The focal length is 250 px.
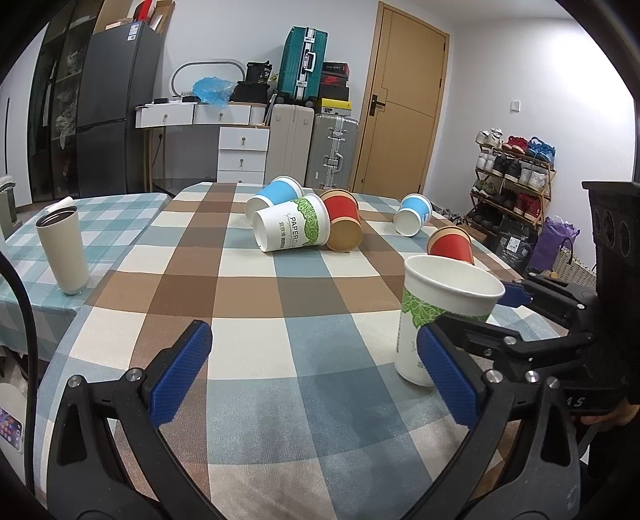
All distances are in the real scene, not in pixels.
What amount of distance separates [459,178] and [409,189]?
63.9cm

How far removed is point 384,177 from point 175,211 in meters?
2.415

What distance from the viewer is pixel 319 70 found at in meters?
1.444

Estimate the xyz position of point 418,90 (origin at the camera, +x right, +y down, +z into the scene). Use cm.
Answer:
(112.6, -173.0, 205.8)

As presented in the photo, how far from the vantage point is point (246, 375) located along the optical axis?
0.157m

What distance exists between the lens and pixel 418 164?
2.486 meters

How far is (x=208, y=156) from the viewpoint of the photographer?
6.084ft

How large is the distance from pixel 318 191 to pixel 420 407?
1.822 feet

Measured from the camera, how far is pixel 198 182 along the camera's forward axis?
1.847 m

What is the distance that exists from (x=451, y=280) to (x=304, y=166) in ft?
5.577

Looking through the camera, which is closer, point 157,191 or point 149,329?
point 149,329

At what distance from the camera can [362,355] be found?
0.191m

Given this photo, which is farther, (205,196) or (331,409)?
(205,196)

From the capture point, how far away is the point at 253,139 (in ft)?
5.073

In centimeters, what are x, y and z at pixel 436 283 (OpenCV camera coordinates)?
(7.0, 1.8, 12.8)

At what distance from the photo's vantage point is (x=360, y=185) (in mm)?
2450

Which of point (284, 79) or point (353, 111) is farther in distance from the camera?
point (353, 111)
